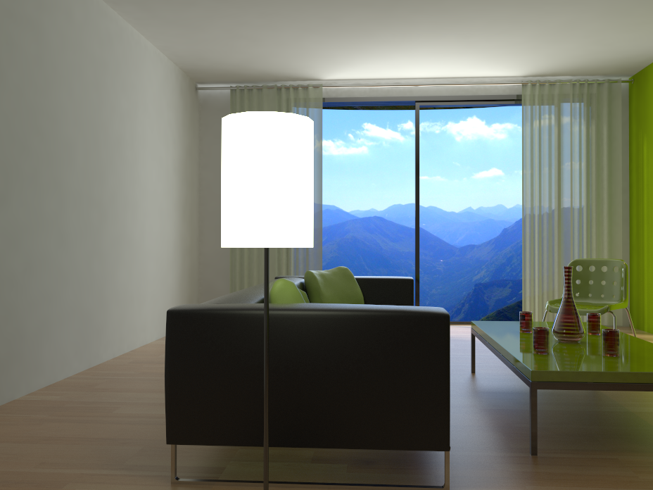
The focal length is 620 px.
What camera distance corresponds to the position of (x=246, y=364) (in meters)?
2.20

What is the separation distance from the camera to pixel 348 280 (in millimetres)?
4361

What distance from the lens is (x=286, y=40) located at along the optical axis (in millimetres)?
5408

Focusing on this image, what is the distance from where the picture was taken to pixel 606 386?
8.24ft

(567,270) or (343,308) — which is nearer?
(343,308)

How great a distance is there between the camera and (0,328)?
11.0 ft

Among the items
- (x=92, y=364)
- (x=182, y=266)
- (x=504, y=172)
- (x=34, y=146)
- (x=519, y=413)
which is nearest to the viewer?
(x=519, y=413)

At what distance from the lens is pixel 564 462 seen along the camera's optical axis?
2451 mm

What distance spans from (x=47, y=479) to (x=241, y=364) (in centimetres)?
85

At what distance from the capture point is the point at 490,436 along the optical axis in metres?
2.80

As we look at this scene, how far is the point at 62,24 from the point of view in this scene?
3.98 meters

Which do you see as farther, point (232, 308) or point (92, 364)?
point (92, 364)

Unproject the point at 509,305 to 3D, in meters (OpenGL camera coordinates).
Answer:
(3.68, -1.22, -12.52)

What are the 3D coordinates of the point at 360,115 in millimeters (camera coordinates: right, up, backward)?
(711, 2688, -12955)

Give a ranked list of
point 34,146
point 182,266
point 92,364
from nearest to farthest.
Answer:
point 34,146
point 92,364
point 182,266

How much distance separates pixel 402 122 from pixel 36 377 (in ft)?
34.0

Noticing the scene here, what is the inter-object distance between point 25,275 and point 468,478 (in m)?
2.67

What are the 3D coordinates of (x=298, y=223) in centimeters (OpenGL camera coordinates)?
(-8, 6, -186)

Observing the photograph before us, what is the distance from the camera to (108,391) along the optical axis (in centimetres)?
368

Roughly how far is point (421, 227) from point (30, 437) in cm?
1070

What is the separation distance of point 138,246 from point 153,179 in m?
0.68

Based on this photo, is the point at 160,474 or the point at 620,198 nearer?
the point at 160,474

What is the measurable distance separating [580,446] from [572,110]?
4.69 metres
